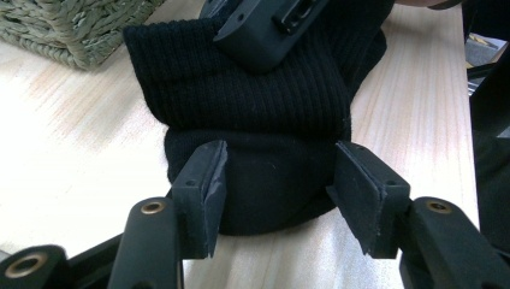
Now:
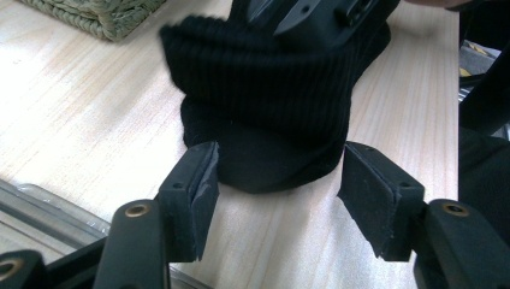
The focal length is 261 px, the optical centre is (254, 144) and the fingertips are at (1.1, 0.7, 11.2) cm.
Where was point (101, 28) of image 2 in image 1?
[72, 57]
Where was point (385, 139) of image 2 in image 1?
[394, 150]
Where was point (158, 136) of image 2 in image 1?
[146, 171]
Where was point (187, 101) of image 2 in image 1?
[170, 133]
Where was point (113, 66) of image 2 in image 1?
[88, 98]
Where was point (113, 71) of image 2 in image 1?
[88, 103]
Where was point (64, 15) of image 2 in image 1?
[32, 45]
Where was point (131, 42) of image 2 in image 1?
[108, 69]
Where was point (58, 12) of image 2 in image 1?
[25, 43]
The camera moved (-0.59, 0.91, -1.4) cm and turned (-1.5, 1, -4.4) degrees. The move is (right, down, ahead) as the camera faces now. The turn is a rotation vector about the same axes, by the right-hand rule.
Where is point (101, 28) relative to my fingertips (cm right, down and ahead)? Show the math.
In image 1: (72, 57)
Lens distortion: small
Corrected for the turn = (72, 57) rotated by (1.5, -1, 4.4) degrees = (71, 34)
Disparity in x = 71 - 101 = -30 px
Pixels from centre = 71 - 254 = -183 px
Depth = (focal length * move right - pixels from centre * move ahead) / disparity = (261 * (-0.59) - (-183) * (-1.4)) / (-30) = (-153.99 - 256.2) / (-30) = -410.19 / (-30) = 13.7 cm
Right of the camera = (x - centre x) * depth / focal length = (101 - 254) * 13.7 / 261 = -8.0 cm
Down from the camera = (y - centre y) * depth / focal length = (28 - 144) * 13.7 / 261 = -6.1 cm
Offset = (right, down, depth) - fingertips = (-8.0, -6.1, 13.7) - (1.1, 0.7, 11.2) = (-9.1, -6.8, 2.5) cm
Would closing now pinch that exact spot? no
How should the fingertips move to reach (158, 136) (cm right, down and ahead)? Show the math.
In image 1: (146, 171)
Lens distortion: small
Corrected for the turn = (146, 171) rotated by (1.5, -1, 4.4) degrees = (139, 156)
Disparity in y = 156 - 136 = 20 px
Pixels from centre = 156 - 144 = 12 px
Depth = (focal length * move down - pixels from centre * move ahead) / disparity = (261 * 0.91 - 12 * (-1.4)) / 20 = (237.51 - (-16.8)) / 20 = 254.31 / 20 = 12.7 cm
Right of the camera = (x - centre x) * depth / focal length = (158 - 254) * 12.7 / 261 = -4.7 cm
Down from the camera = (y - centre y) * depth / focal length = (136 - 144) * 12.7 / 261 = -0.4 cm
Offset = (right, down, depth) - fingertips = (-4.7, -0.4, 12.7) - (1.1, 0.7, 11.2) = (-5.8, -1.1, 1.5) cm
Would closing now pinch that exact spot? no
